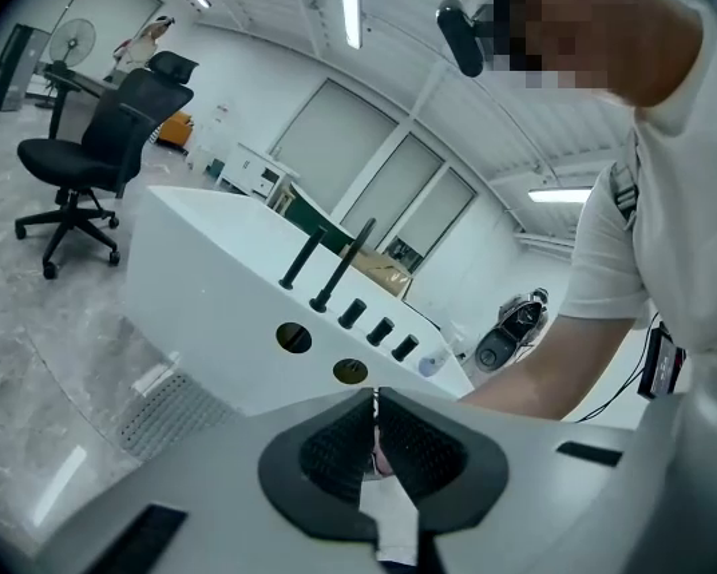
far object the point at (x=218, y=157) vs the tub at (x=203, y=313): the point at (x=218, y=157)
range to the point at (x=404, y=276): 2.19 m
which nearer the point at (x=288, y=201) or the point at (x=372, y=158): the point at (x=288, y=201)
